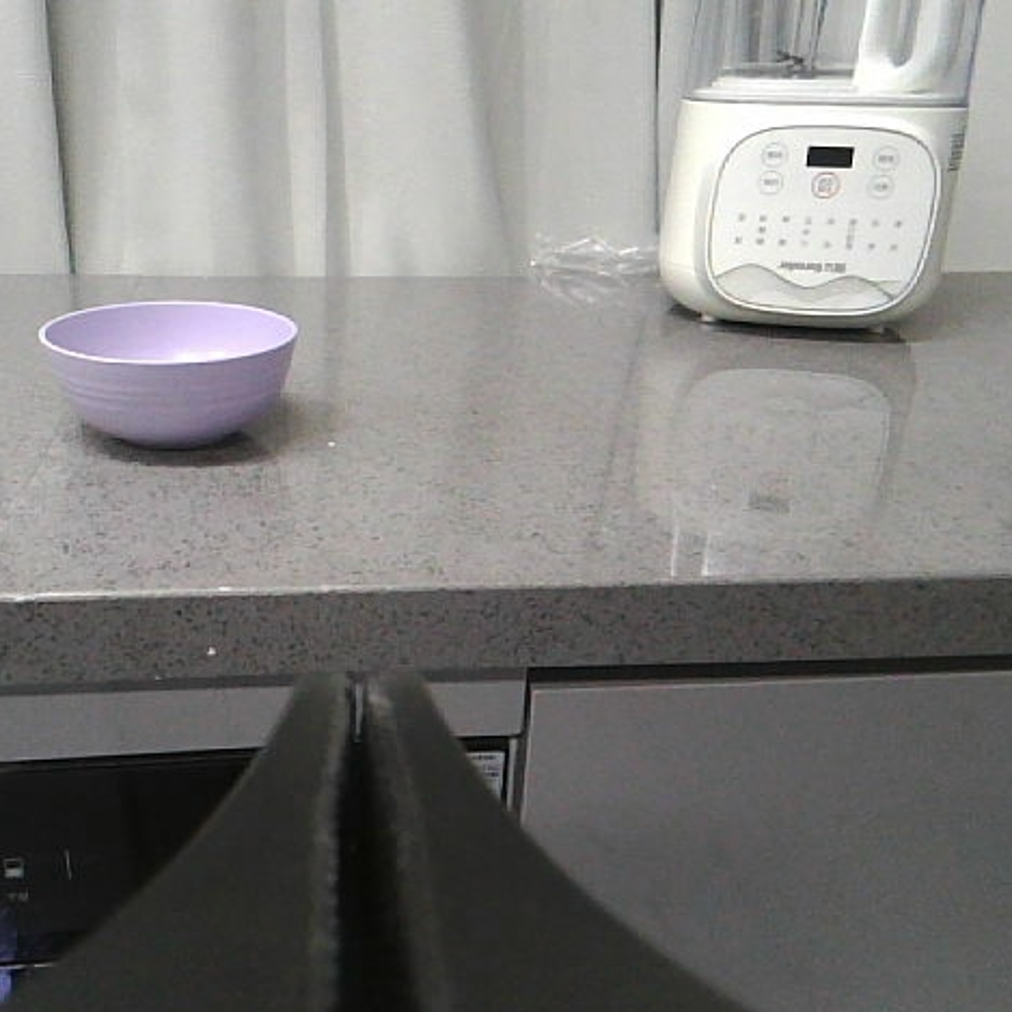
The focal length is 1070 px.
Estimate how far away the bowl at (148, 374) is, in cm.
53.5
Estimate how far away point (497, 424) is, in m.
0.618
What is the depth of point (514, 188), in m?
1.033
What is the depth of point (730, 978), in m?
0.549
